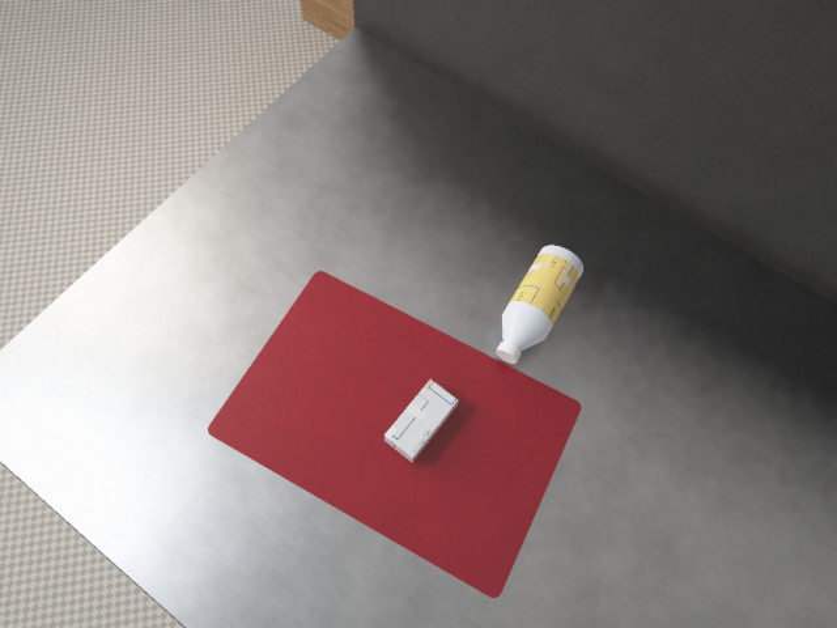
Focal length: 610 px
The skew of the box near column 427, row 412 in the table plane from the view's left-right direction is 52°.
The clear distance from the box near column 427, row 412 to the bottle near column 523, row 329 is 8 centimetres.
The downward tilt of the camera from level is 66°.
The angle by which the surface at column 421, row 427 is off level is 0°.
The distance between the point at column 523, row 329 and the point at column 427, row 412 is 16 centimetres.
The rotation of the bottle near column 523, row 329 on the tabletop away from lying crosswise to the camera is 59°.
